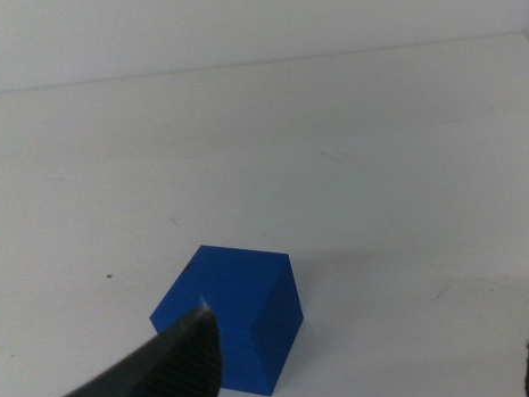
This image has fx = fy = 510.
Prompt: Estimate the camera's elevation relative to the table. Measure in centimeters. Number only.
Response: 21.7

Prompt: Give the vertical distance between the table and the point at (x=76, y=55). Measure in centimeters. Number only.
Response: 3.5

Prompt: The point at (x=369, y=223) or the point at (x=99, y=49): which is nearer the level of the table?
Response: point at (x=369, y=223)

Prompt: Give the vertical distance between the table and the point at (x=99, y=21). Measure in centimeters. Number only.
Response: 6.8

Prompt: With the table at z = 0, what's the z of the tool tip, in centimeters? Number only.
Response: 12.0

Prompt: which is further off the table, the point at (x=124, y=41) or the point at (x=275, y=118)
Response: point at (x=124, y=41)

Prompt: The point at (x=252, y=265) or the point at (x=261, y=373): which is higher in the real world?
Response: point at (x=252, y=265)

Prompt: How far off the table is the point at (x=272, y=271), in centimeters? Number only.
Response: 4.9

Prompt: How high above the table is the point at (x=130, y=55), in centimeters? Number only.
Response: 2.7

